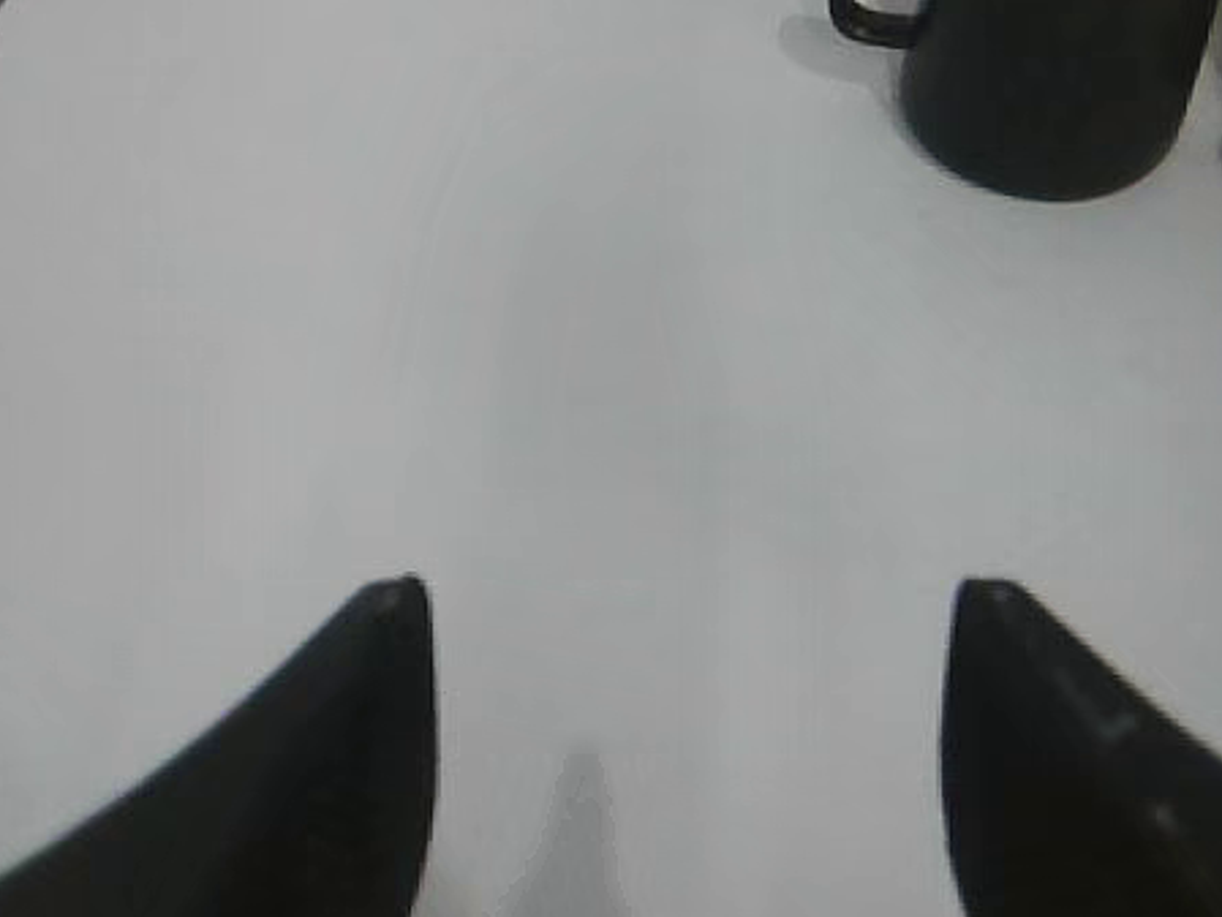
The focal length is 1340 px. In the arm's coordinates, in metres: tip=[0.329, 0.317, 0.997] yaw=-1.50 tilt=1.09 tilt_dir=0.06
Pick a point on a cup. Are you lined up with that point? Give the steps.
Cup: at (1057, 34)
Spot straight below the gripper: below the image
Gap right in the image ≈ 0.111 m
Gap up in the image ≈ 0.257 m
Image right, in the arm's axes = (cos(yaw), sin(yaw)) = (cos(-1.50), sin(-1.50)) = (0.071, -0.997)
Image up, in the arm's axes = (-sin(yaw), cos(yaw)) = (0.997, 0.071)
Move = gap right * image right + gap up * image up = 0.111 * (0.071, -0.997) + 0.257 * (0.997, 0.071) = (0.264, -0.092) m
Goal = tip + move = (0.329, 0.317) + (0.264, -0.092) = (0.593, 0.225) m
Length of the move = sqrt(0.264^2 + (-0.092)^2) = 0.280 m
Lined up (within 0.02 m)? 0.280 >= 0.02, so no
